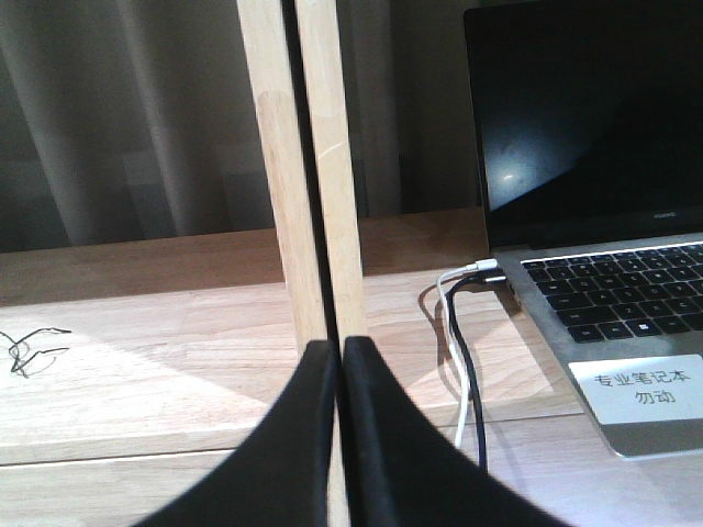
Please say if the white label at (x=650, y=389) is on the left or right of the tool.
right
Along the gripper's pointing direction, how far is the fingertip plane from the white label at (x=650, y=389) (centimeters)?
15.7 centimeters
